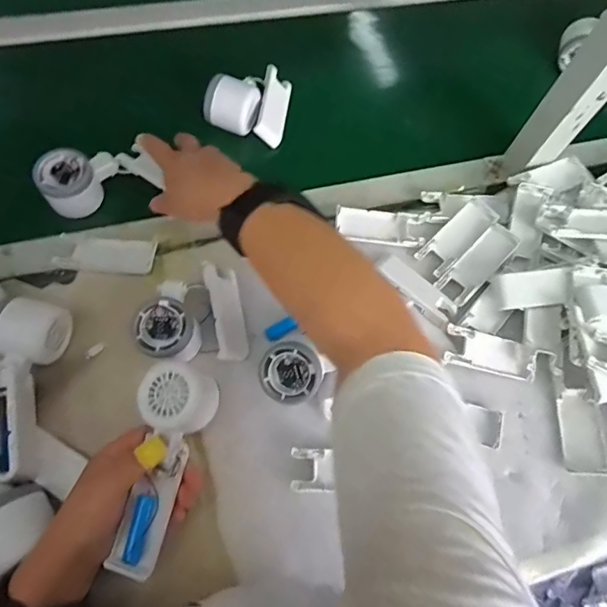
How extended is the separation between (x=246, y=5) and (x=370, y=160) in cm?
36.7

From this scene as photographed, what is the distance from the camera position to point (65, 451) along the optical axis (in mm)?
433

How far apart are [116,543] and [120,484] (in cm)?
4.9

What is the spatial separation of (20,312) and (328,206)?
1.083ft

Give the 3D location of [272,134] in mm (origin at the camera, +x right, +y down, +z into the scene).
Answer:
(-39, -211, 580)

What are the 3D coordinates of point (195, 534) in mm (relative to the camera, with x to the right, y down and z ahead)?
(-96, 206, 413)

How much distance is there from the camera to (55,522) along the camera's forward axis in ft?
1.162

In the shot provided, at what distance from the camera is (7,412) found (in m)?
0.393

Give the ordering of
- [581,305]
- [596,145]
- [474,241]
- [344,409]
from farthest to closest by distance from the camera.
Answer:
[596,145]
[474,241]
[581,305]
[344,409]

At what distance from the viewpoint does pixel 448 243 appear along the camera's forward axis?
0.533 meters

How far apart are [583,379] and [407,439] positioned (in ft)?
1.108

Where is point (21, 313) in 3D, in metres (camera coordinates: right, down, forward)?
(-0.258, 0.009, 0.426)

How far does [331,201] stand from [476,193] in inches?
7.21

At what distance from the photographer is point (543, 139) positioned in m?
0.528

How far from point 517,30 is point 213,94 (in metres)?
0.558

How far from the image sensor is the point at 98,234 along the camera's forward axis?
0.502 metres

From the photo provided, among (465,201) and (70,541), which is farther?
(465,201)

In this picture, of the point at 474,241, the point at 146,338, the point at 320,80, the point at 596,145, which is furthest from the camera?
the point at 320,80

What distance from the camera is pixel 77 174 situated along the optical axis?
495 millimetres

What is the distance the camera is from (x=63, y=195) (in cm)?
49.0

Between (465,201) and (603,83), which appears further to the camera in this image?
(465,201)

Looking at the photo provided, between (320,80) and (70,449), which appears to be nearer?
(70,449)

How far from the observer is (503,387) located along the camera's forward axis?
0.488 metres
